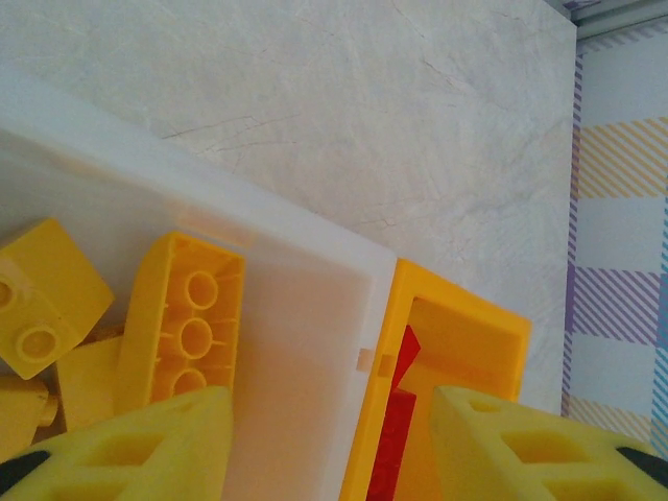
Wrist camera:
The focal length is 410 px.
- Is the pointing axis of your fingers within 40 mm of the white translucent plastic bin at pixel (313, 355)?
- Yes
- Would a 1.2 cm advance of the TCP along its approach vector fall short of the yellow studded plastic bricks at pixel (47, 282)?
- Yes
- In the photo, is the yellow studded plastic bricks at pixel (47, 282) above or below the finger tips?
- Above
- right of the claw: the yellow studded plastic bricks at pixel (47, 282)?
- No
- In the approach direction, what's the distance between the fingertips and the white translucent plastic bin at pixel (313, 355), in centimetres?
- 3.5 cm
